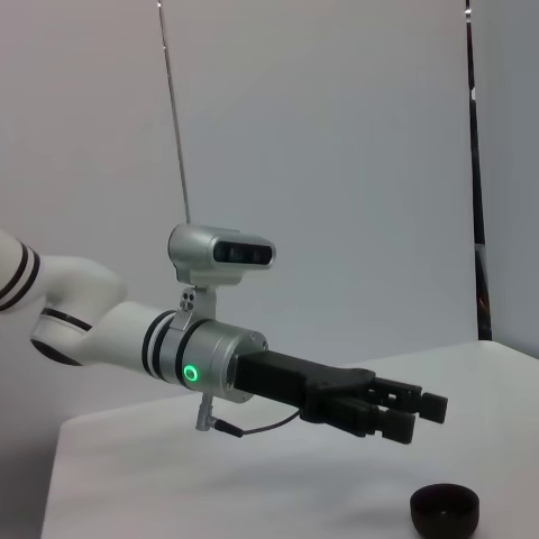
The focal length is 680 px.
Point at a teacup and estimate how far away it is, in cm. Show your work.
Location: (445, 509)
Edge pixels: (411, 511), (478, 511)
Apparent size = 478 - 411 = 67 px
True size ≈ 4.8 cm
Depth = focal length · true size / apparent size = 680 · 4.8 / 67 = 48.7 cm
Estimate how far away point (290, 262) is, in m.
0.895
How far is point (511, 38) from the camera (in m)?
0.864
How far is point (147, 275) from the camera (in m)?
0.836
